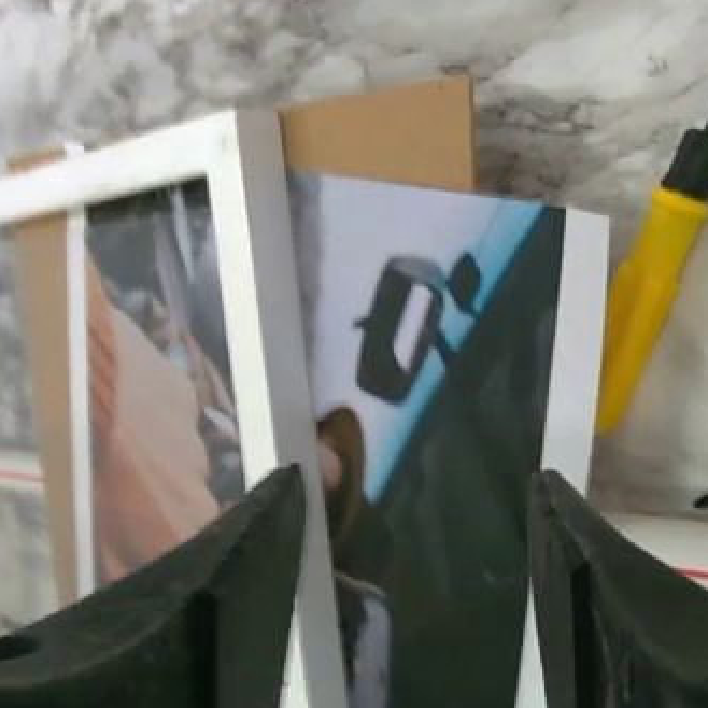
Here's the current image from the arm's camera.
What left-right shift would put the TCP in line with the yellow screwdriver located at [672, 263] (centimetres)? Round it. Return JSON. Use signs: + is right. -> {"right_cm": 7}
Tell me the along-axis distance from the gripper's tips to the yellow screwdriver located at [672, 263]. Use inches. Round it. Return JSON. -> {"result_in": 4}
